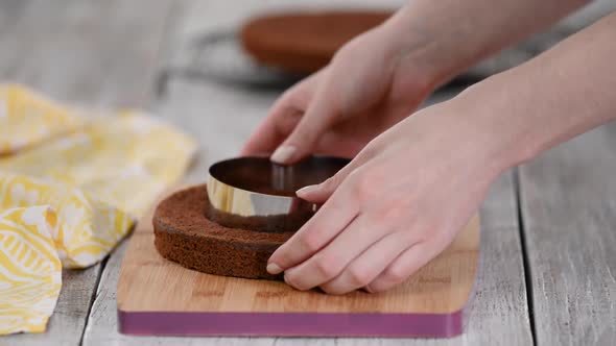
Is the chocolate sponge cake at column 304, row 36 farther from the camera than the wooden cutting board at column 289, row 307, or is it the other way around?
(A) the chocolate sponge cake
(B) the wooden cutting board
(A)
Straight-line distance, the chocolate sponge cake at column 304, row 36 to the wooden cutting board at column 289, row 307?
(A) 575 mm
(B) 858 mm
(A)
How far apart are pixel column 302, row 255 and pixel column 419, row 279 in real space, point to point?
(A) 253 mm
(B) 146 mm
(C) 84 mm
(C)
Compute the depth of pixel column 419, row 279 in camera coordinates.
(A) 284 mm
(B) 515 mm
(C) 931 mm
(D) 157 mm
(C)
